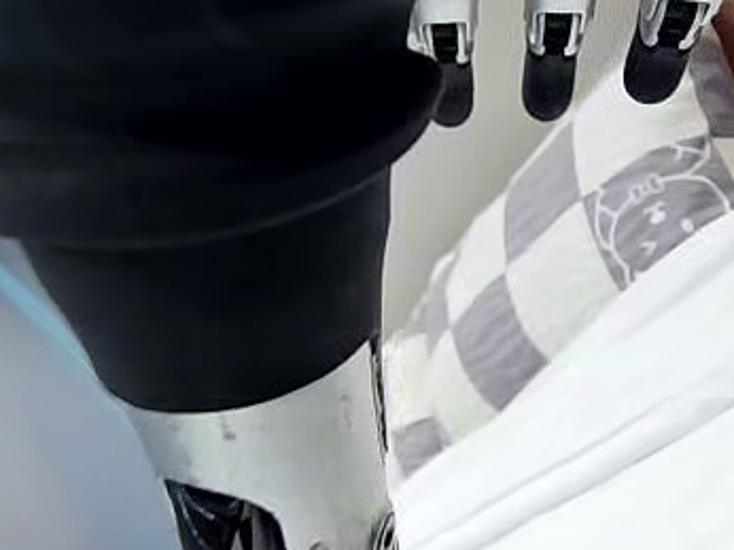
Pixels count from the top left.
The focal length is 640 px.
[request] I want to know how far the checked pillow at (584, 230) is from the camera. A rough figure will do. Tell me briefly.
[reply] Somewhere near 0.60 meters.
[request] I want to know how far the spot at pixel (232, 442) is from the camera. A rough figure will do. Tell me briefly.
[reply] Somewhere near 0.07 meters.
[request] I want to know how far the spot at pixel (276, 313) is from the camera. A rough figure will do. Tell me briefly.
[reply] Somewhere near 0.07 meters.
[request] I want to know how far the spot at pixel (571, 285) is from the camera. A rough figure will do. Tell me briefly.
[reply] Somewhere near 0.61 meters.
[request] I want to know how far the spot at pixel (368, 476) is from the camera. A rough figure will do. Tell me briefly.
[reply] Somewhere near 0.08 meters.
